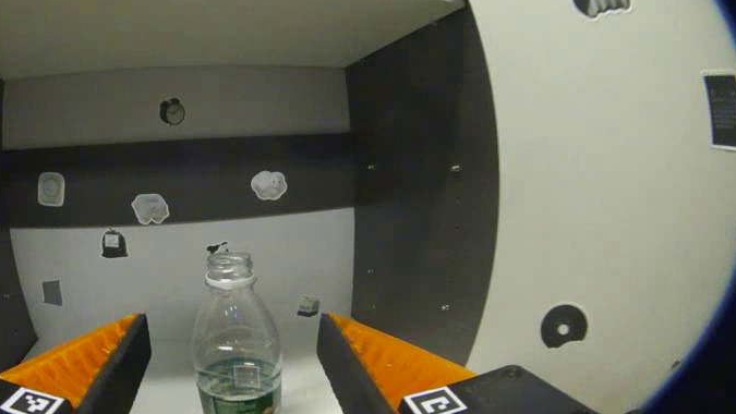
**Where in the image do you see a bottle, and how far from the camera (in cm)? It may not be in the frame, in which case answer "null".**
x=238, y=364, 18.5 centimeters

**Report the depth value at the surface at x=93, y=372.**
7.8 centimeters.

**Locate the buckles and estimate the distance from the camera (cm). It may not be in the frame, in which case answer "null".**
null

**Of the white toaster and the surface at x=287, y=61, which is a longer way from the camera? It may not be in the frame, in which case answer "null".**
null

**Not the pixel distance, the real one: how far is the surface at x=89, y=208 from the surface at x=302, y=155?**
29.2 centimeters.

